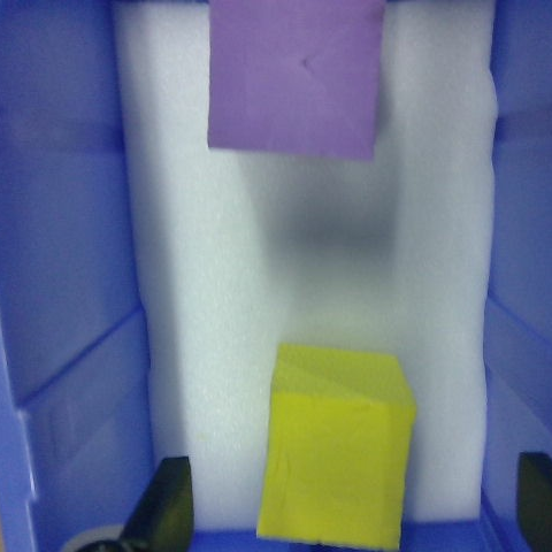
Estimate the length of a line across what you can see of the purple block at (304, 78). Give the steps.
True size ≈ 5.8 cm
Opposite edges: (211, 78), (379, 79)
Size in pixels = √((379 − 211)² + (79 − 78)²) = 168 px
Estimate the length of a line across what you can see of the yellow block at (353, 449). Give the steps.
True size ≈ 5.5 cm
Opposite edges: (269, 440), (407, 455)
Size in pixels = √((407 − 269)² + (455 − 440)²) = 139 px
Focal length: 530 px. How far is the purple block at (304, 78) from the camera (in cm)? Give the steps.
Depth = focal length × true size / size in pixels = 530 × 5.8 / 168 = 18.3 cm
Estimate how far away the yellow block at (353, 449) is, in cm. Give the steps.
Depth = focal length × true size / size in pixels = 530 × 5.5 / 139 = 21.0 cm
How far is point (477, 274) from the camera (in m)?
0.263
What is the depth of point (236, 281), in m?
0.268
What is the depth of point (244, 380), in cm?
27.8
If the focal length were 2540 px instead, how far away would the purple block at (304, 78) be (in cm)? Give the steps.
Depth = focal length × true size / size in pixels = 2540 × 5.8 / 168 = 87.7 cm
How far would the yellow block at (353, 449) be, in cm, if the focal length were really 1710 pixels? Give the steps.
Depth = focal length × true size / size in pixels = 1710 × 5.5 / 139 = 67.7 cm
